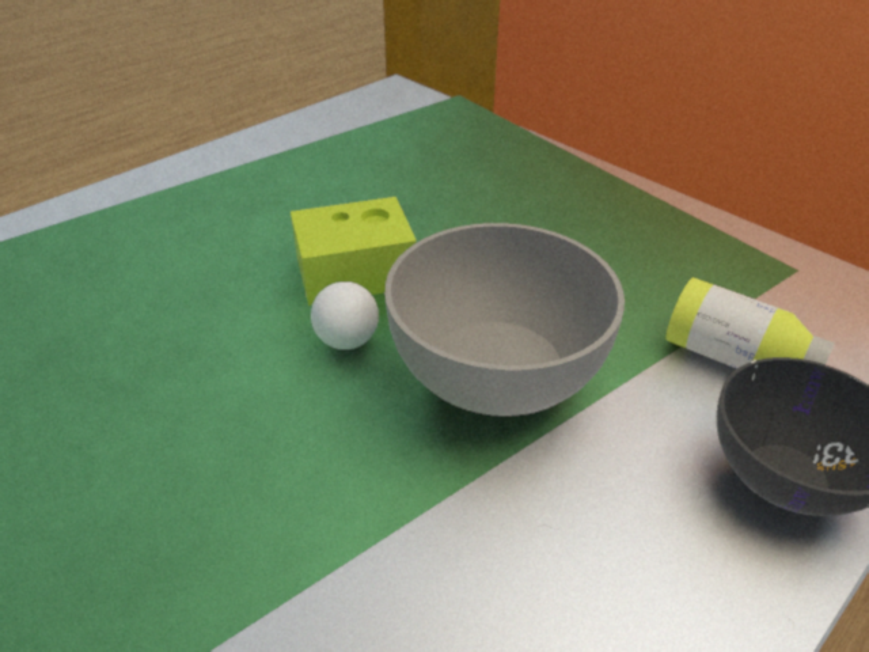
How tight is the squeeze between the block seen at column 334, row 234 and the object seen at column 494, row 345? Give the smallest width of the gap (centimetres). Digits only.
4.1

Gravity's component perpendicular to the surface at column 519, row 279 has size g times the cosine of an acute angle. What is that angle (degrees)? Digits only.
65

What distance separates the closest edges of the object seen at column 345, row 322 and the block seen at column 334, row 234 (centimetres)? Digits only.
2.5

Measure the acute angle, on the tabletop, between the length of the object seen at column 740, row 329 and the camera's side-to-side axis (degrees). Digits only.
35

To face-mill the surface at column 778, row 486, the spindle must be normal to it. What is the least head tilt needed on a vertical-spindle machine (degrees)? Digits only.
81

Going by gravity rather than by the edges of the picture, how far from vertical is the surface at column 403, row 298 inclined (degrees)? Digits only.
13

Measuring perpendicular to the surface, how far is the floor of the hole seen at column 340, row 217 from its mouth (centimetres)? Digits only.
0.7

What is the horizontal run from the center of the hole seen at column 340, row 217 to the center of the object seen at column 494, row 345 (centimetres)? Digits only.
17.6

